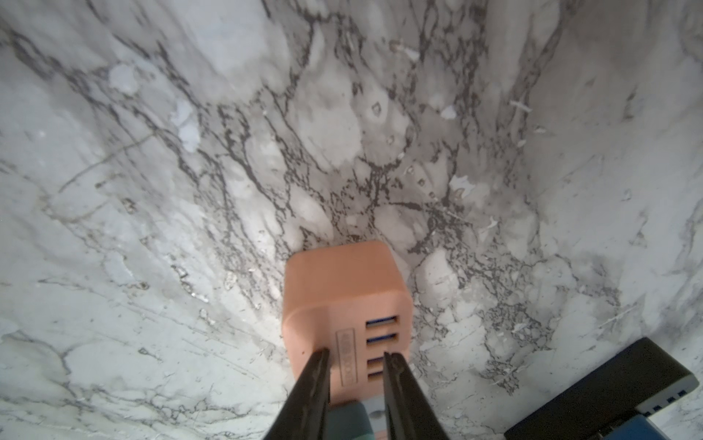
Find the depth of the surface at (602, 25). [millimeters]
Roughly 89 millimeters from the viewpoint.
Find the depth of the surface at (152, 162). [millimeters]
Roughly 82 millimeters from the viewpoint.
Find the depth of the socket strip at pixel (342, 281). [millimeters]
Roughly 92 millimeters from the viewpoint.
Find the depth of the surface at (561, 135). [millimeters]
Roughly 106 millimeters from the viewpoint.
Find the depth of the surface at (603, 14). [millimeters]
Roughly 87 millimeters from the viewpoint.
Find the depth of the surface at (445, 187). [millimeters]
Roughly 107 millimeters from the viewpoint.
